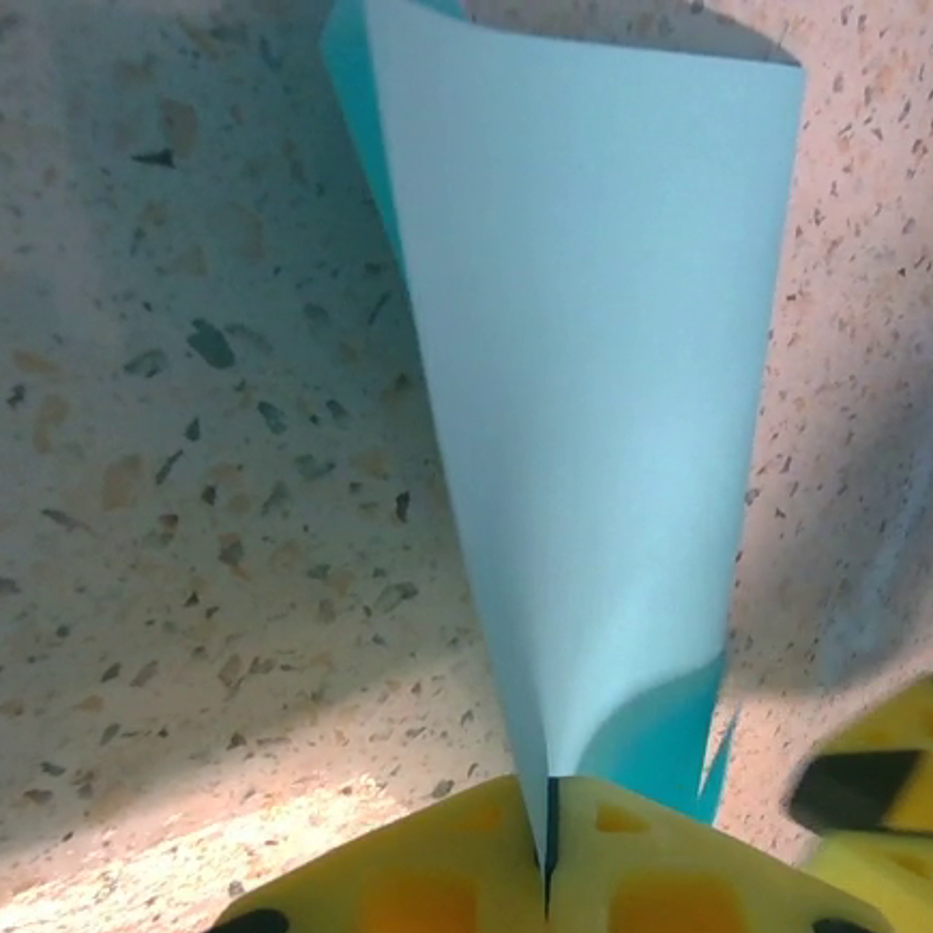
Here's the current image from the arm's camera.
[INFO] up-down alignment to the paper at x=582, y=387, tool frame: up: 4 cm
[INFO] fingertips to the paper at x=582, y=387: 5 cm
